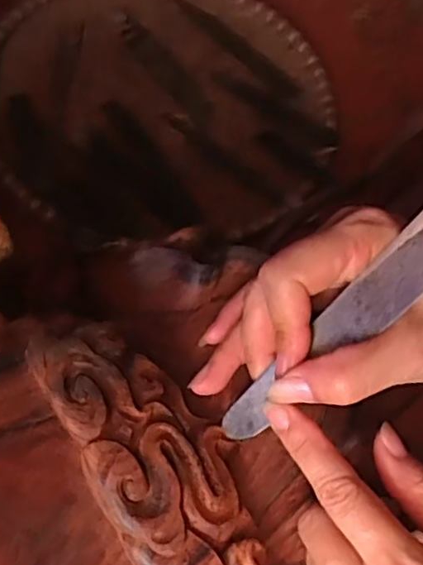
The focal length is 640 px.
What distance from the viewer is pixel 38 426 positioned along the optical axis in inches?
9.72

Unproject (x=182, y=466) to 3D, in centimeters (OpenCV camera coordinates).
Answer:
(-1.2, 7.4, 25.0)

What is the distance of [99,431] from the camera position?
24.3 cm

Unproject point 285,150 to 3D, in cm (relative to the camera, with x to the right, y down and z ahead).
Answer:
(7.0, -12.3, 66.5)

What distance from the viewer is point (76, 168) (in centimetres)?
62.6

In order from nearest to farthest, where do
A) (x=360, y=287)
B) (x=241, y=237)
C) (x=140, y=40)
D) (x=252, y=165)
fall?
(x=360, y=287), (x=241, y=237), (x=252, y=165), (x=140, y=40)

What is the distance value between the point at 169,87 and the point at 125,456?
524mm

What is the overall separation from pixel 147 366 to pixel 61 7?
0.56 meters

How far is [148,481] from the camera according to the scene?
0.24 m

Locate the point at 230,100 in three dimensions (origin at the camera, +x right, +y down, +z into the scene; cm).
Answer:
(1.7, -17.7, 69.4)

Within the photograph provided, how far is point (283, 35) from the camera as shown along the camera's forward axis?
73.3 cm

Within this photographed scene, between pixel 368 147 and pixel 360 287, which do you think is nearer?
pixel 360 287

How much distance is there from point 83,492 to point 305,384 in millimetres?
98

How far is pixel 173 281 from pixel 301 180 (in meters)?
0.34

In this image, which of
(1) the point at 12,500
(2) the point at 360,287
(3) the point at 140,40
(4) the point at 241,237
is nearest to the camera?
(1) the point at 12,500

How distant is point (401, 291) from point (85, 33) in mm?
559

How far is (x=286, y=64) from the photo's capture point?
0.72 m

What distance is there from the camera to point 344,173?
641 millimetres

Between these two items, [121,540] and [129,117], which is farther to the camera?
[129,117]

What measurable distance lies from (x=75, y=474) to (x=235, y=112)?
51.0 centimetres

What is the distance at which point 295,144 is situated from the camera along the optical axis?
26.25 inches

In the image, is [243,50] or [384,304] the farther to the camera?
[243,50]

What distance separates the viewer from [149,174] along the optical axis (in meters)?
0.63
